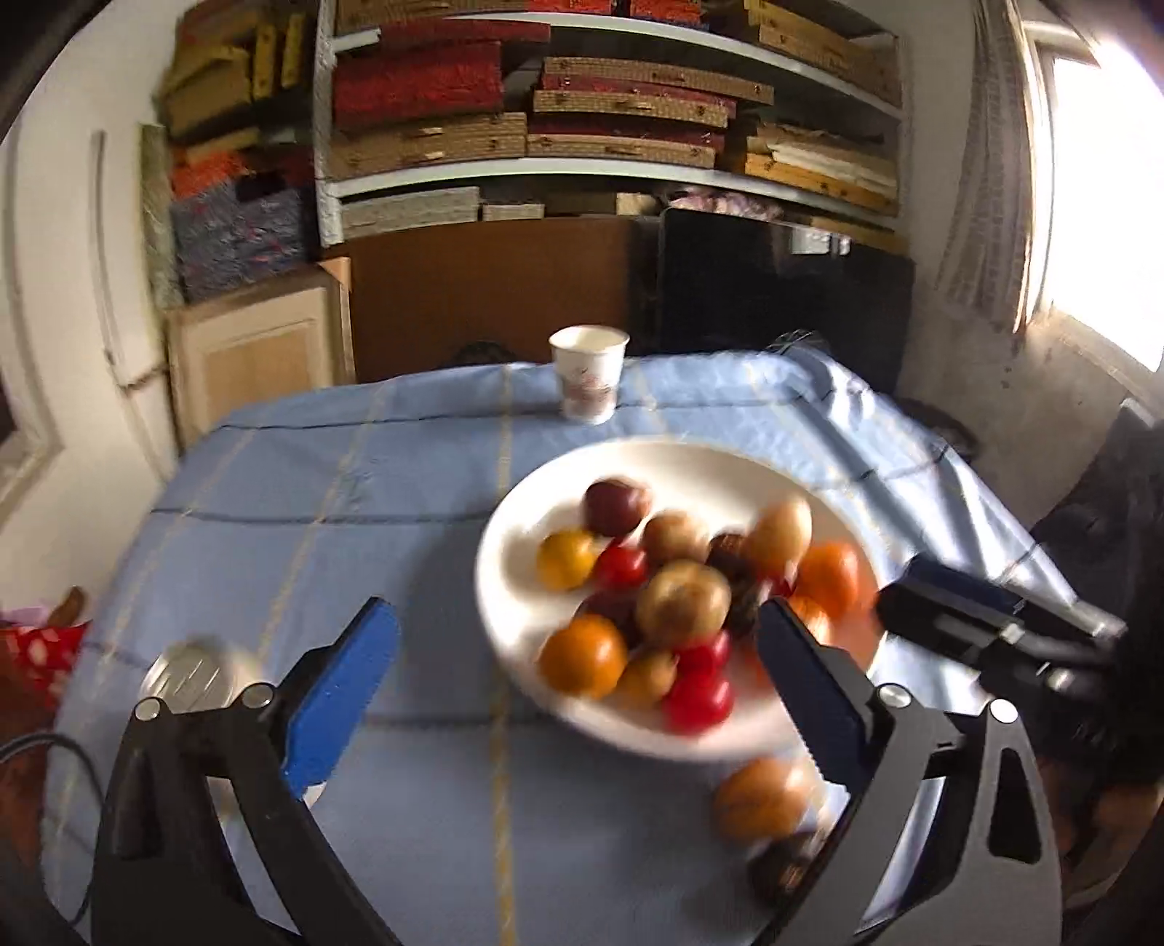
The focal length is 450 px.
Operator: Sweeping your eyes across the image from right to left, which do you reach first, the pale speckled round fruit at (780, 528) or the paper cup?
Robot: the pale speckled round fruit
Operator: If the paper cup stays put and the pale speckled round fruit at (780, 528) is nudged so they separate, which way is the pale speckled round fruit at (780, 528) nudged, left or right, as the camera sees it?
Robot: right
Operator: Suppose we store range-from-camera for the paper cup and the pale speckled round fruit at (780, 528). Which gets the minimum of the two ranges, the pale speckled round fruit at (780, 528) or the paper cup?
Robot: the pale speckled round fruit
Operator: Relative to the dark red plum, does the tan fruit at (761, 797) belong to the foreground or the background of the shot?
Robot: the foreground
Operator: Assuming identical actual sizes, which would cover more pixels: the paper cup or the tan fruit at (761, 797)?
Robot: the tan fruit
